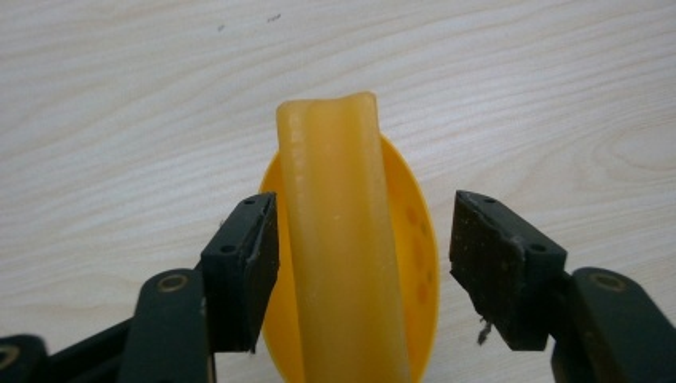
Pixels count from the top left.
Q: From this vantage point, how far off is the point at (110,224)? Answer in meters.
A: 0.193 meters.
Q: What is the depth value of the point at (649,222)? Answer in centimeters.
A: 21.3 centimeters.
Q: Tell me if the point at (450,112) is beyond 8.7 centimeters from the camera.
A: Yes.
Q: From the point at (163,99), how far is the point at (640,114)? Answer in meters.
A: 0.300 meters.
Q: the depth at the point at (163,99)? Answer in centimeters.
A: 20.5 centimeters.
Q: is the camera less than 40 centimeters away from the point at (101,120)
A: Yes.
